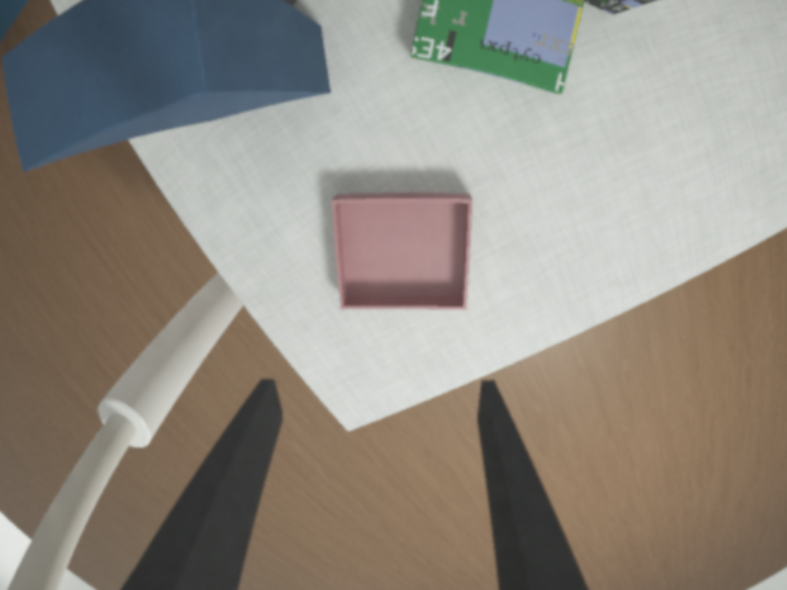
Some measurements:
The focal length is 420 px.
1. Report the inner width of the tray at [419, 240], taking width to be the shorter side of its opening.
About 0.095 m
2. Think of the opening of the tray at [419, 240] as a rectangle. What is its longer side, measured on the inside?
About 0.109 m
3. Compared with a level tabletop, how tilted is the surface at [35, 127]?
About 0 degrees
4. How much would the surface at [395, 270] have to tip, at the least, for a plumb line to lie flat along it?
About 90 degrees
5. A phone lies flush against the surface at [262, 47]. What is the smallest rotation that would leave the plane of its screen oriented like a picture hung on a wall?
About 0 degrees
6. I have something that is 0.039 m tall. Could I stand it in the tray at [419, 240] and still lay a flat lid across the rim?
No
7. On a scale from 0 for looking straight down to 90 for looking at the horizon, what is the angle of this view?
About 26 degrees
